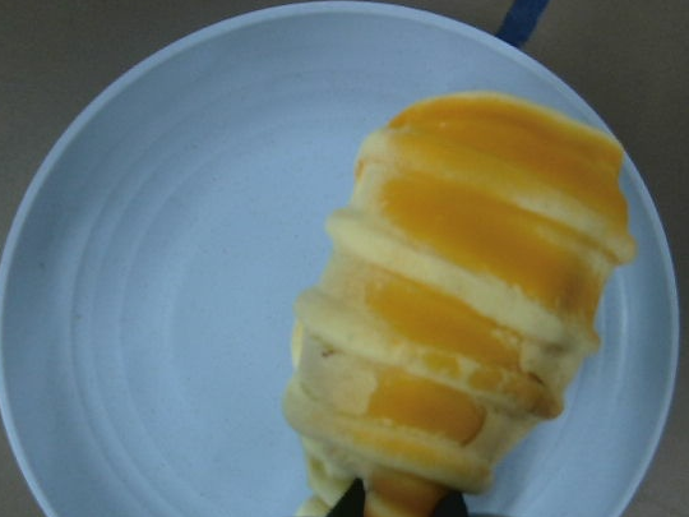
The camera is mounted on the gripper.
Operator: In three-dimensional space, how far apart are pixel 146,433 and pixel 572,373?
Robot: 137 mm.
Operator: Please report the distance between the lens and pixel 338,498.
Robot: 128 mm.
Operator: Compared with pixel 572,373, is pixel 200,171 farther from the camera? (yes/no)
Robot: Yes.
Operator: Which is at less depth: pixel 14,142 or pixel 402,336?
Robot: Pixel 402,336.
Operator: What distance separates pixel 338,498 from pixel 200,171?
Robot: 105 mm.
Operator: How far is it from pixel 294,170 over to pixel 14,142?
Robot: 87 mm.
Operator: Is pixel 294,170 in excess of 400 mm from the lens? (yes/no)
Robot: No.
